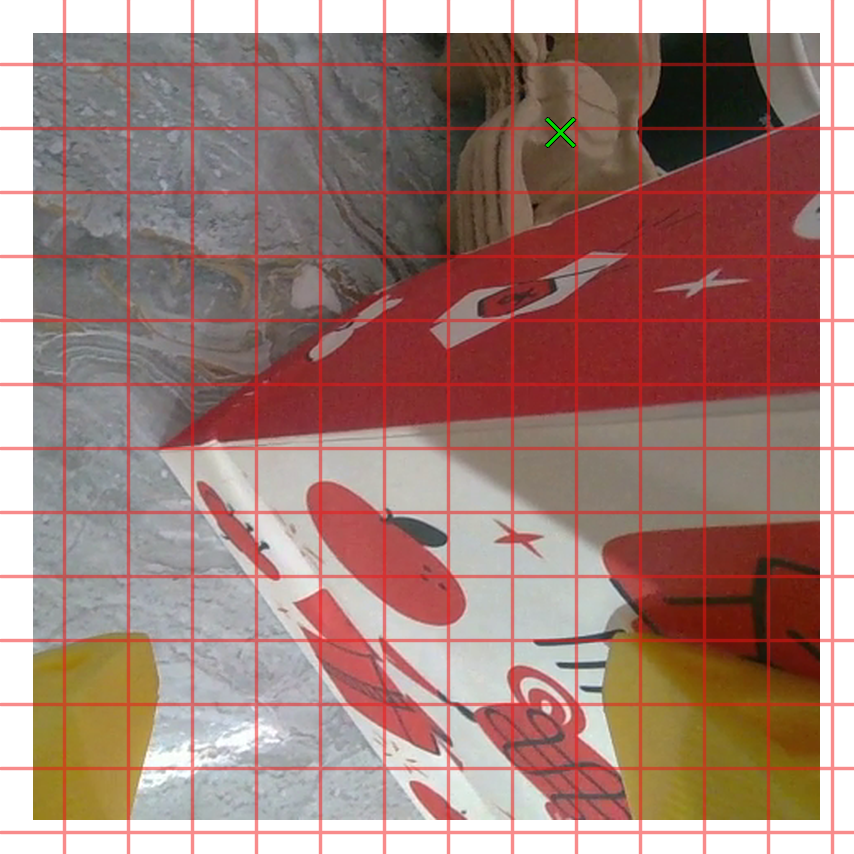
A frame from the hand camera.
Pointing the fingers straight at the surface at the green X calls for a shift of 0.069 m to the right and 0.068 m up.
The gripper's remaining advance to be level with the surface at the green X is 0.201 m.
